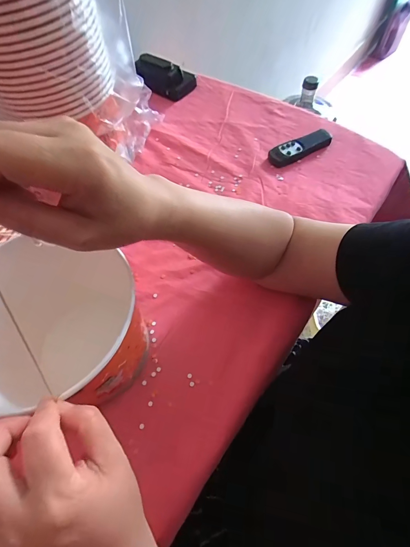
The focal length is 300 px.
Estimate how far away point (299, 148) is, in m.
0.501
